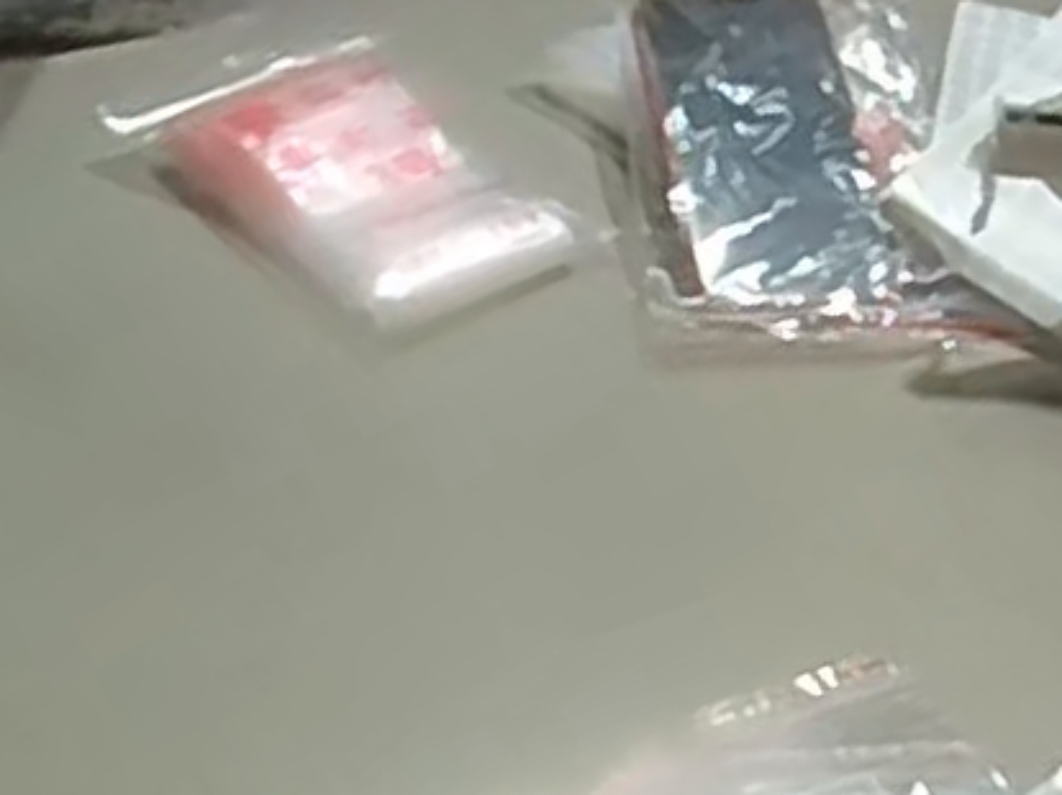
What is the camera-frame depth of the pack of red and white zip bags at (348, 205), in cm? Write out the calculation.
Edge pixels: (108, 118), (587, 251)
True size across the line of sight ≈ 17.7 cm
Size in the image = √((587 - 108)² + (251 - 118)²) = 497 px
Focal length ≈ 1750 px
Distance = focal length · true size / size in the image = 1750 · 17.7 / 497 = 62.3 cm
